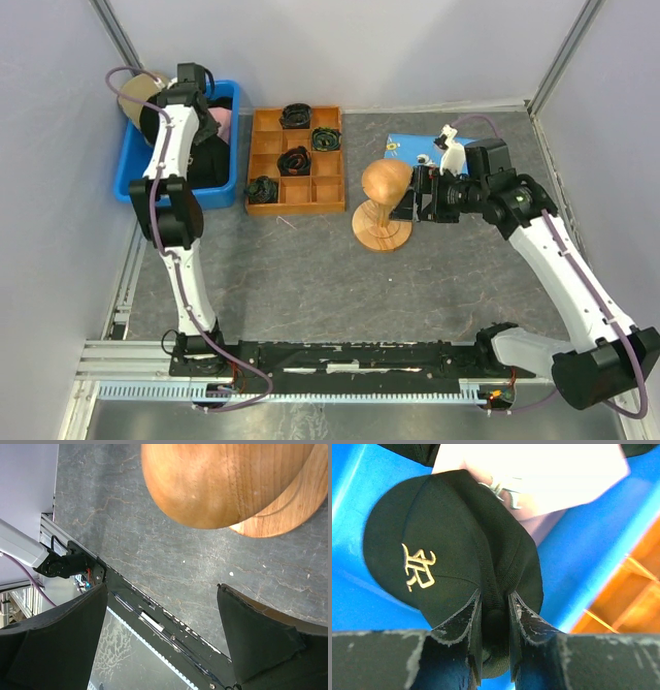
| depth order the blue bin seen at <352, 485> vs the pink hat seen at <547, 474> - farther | blue bin |
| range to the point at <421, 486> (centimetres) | 16.2 |
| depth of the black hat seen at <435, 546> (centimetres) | 15.8 |
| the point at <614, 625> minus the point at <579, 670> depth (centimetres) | 23.1 |
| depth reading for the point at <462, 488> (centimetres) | 14.9 |
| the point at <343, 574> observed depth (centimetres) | 25.8 |
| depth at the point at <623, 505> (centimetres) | 16.2 |
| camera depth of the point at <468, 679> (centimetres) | 6.0 |
